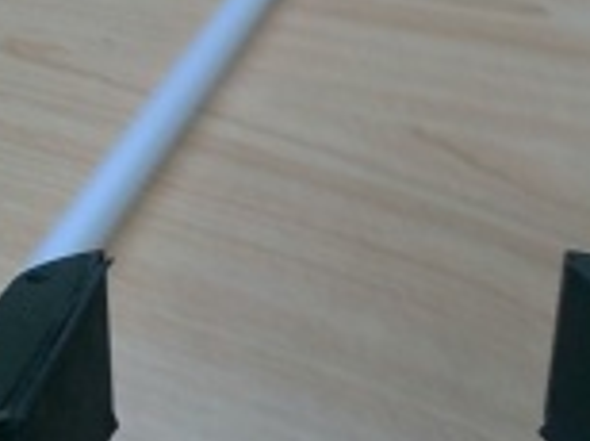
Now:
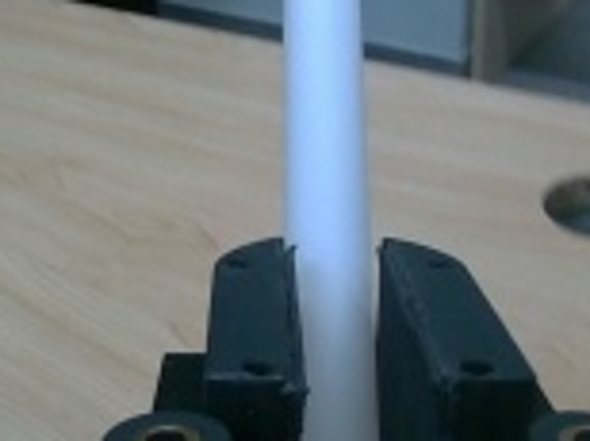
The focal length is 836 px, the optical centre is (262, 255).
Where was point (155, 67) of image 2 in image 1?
out of view
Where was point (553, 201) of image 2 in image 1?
out of view
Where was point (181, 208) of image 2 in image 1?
out of view
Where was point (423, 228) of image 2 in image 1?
out of view
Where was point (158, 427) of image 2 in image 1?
on the gripper
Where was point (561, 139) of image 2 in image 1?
out of view
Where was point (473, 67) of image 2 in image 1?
out of view
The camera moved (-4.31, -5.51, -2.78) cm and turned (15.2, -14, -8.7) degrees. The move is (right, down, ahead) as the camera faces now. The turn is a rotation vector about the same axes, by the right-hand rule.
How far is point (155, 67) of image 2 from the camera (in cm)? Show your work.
In image 1: out of view, so can't triangulate
Estimated depth ≈ 51.6 cm
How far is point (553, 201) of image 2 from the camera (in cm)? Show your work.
In image 1: out of view, so can't triangulate
Estimated depth ≈ 36.4 cm
